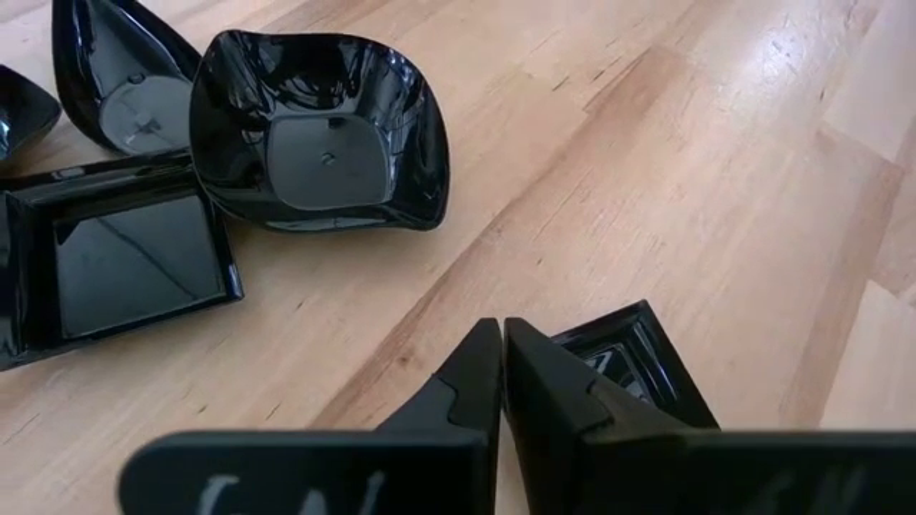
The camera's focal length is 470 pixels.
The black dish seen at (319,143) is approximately 3.4 inches in width.
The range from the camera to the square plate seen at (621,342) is 6.3 inches.
